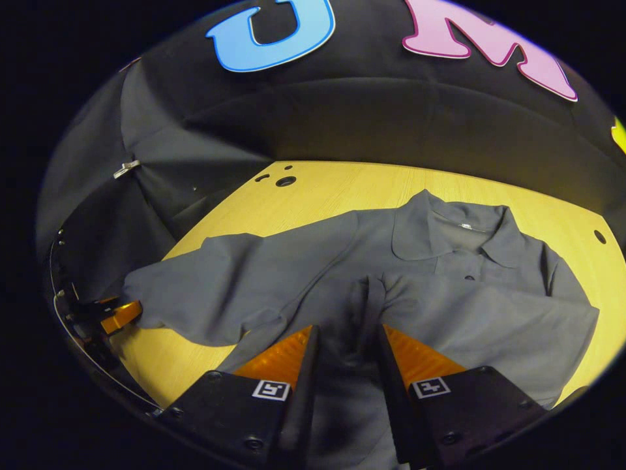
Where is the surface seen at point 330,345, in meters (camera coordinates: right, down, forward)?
(0.015, 0.127, 0.186)

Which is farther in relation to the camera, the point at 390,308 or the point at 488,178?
the point at 488,178

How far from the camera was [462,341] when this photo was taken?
5.75 inches

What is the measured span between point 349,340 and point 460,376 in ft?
0.495

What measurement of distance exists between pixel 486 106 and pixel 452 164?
0.197 m

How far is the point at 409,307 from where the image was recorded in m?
0.196

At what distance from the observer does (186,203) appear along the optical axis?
664 millimetres

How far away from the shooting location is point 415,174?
1.415ft

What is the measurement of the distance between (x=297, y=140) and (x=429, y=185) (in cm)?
36.1

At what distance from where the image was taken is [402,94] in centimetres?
28.7

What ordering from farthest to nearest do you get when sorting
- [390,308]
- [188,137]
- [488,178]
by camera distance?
[188,137] → [488,178] → [390,308]

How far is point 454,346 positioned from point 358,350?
9.9 centimetres

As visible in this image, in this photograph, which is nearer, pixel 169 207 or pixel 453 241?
pixel 453 241

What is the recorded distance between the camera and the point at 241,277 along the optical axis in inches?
11.28

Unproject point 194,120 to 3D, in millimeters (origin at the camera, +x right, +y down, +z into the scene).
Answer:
(-395, -412, 498)

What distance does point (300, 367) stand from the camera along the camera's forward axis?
0.286 feet

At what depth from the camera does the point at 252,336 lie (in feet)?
0.682

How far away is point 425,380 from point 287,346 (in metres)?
0.083

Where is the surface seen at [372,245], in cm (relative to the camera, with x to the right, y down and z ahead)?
(8.4, 1.6, 29.2)

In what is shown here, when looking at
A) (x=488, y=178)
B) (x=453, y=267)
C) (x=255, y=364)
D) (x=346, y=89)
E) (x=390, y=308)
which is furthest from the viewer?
(x=488, y=178)

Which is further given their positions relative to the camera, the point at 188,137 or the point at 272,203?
the point at 188,137

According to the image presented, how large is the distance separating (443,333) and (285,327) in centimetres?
16.9

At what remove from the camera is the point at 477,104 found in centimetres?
22.2
